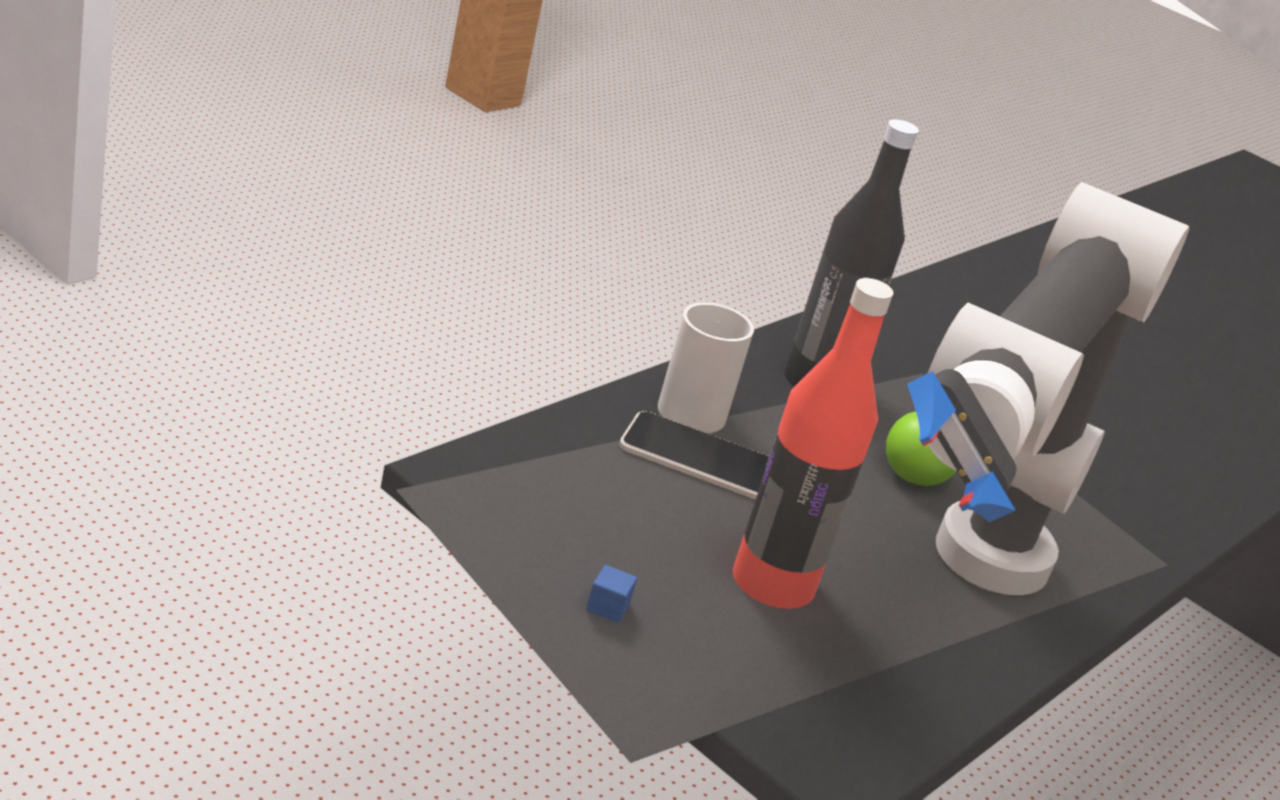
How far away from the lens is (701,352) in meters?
1.63

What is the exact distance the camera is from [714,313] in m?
1.68

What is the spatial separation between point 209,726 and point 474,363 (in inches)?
38.57

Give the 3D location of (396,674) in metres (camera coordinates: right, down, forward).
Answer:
(-0.315, 0.355, 2.188)

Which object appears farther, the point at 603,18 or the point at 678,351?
the point at 603,18

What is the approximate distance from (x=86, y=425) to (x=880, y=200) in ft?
4.39

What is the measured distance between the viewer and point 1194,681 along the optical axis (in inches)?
101.39

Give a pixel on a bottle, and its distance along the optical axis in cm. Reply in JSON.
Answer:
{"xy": [814, 462], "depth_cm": 139.0}

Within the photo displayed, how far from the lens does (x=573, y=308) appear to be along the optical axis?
311.2 cm

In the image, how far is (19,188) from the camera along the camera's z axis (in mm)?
2811

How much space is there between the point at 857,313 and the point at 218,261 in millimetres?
1864

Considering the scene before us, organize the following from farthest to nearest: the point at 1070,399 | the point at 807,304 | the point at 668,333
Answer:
1. the point at 668,333
2. the point at 807,304
3. the point at 1070,399

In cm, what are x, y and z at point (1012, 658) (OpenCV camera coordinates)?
(32.7, 22.7, 148.5)

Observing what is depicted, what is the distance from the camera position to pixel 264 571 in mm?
2299

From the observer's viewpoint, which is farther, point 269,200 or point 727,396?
point 269,200

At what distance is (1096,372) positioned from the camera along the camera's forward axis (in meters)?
1.43

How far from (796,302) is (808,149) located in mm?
804

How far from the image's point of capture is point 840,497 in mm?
1416

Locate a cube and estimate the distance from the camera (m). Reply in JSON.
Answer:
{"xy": [611, 593], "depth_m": 1.389}
